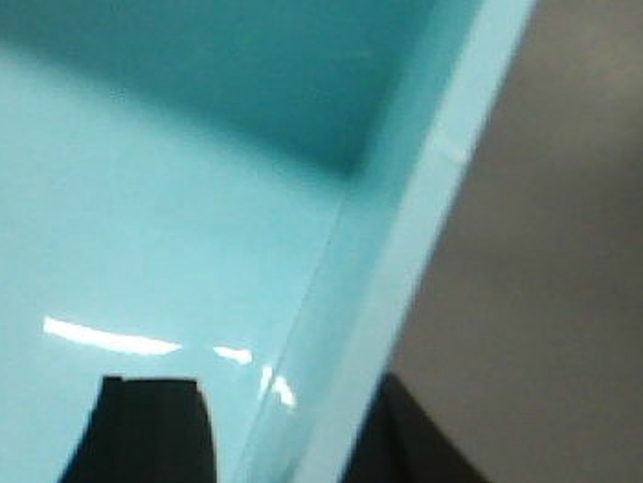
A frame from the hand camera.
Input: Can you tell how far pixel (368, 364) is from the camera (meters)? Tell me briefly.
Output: 0.10 m, roughly.
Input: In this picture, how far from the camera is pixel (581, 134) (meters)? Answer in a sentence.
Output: That's 1.30 m.
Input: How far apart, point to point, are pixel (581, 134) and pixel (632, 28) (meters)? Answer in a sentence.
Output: It's about 0.17 m.
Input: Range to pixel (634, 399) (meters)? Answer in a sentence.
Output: Its depth is about 1.24 m.
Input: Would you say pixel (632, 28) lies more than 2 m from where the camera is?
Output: No
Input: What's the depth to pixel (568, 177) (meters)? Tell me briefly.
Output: 1.29 m or so.
